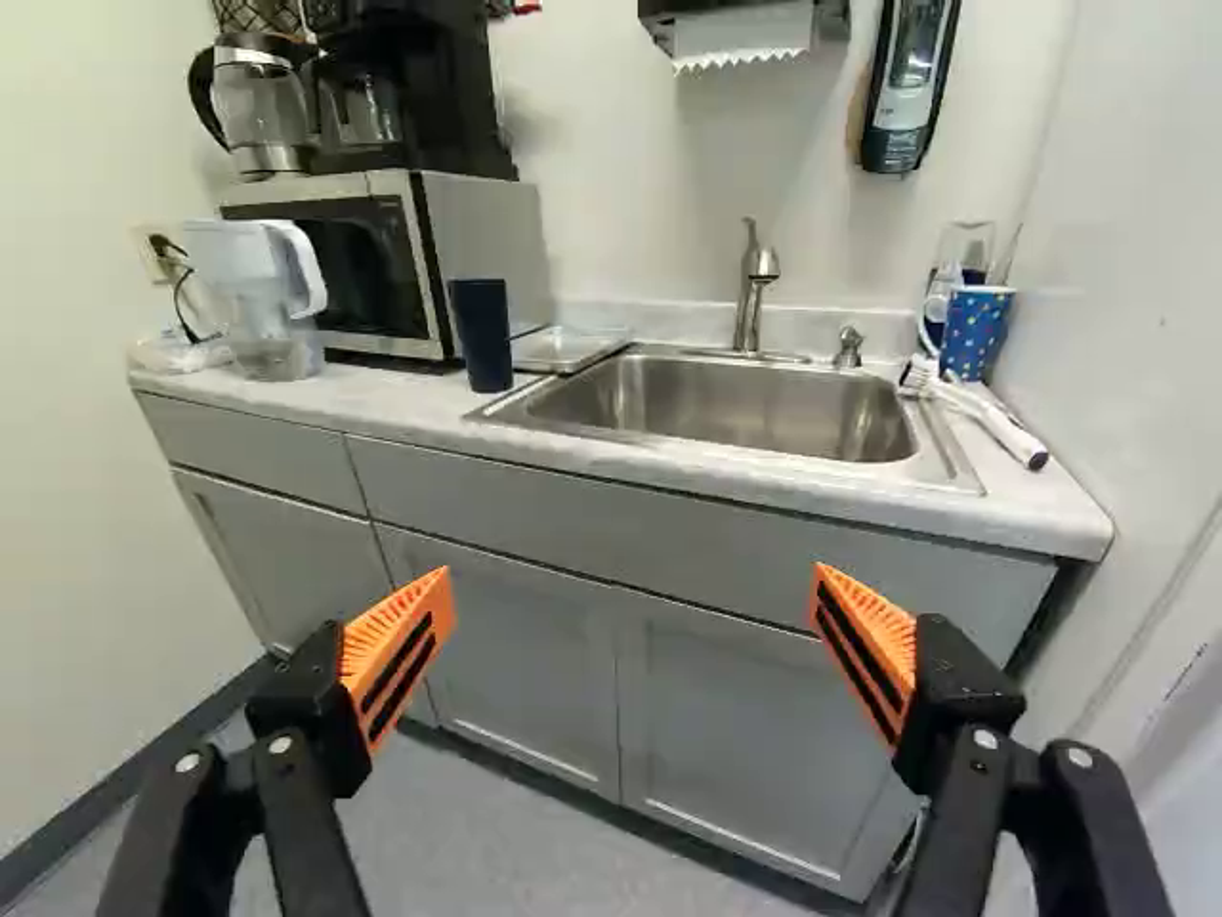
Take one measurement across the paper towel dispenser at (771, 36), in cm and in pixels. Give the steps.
True size ≈ 32.9 cm
Endpoints: (652, 36), (848, 36)
Apparent size = 848 - 652 = 196 px
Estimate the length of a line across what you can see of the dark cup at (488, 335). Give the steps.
True size ≈ 7.5 cm
Endpoints: (461, 337), (509, 334)
Apparent size = sqrt((509 - 461)^2 + (337 - 334)^2) = 48 px
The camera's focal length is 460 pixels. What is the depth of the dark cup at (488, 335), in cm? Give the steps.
Distance from the camera = focal length * true size / apparent size = 460 * 7.5 / 48 = 71.9 cm
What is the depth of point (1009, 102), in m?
0.71
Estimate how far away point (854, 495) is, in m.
0.46
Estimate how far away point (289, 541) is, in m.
0.94
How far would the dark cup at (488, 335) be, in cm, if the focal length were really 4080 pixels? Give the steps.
Distance from the camera = focal length * true size / apparent size = 4080 * 7.5 / 48 = 637.5 cm
